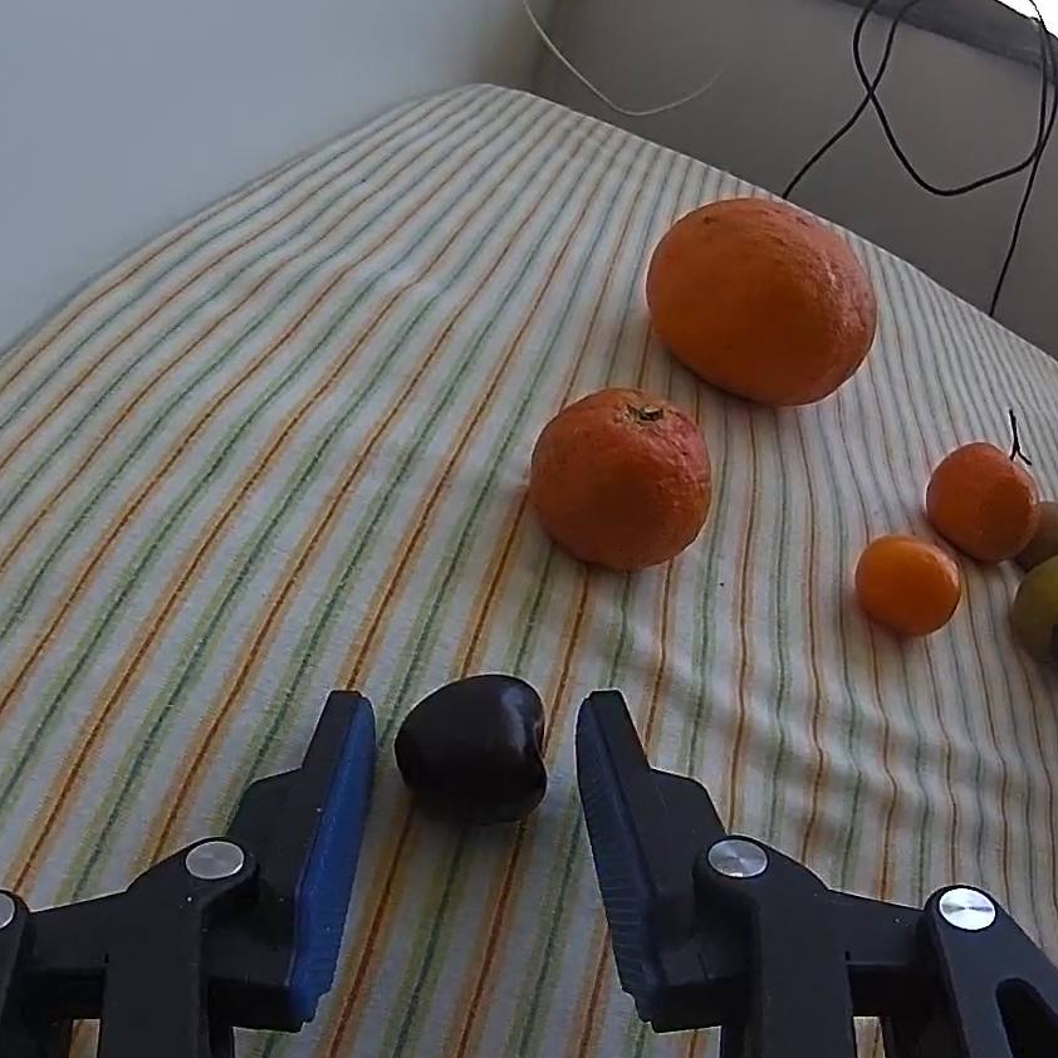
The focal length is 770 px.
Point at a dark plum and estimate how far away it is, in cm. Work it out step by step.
Pixel: (474, 764)
Opposite edges: (393, 751), (544, 747)
Size in pixels = √((544 − 393)² + (751 − 747)²) = 151 px
Actual size ≈ 2.3 cm
Distance from the camera = focal length × actual size ÷ size in pixels = 770 × 2.3 ÷ 151 = 11.7 cm
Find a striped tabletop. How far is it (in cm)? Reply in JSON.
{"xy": [191, 485], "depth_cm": 14.9}
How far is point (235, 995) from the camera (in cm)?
6.5
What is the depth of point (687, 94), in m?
0.507
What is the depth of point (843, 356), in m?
0.200
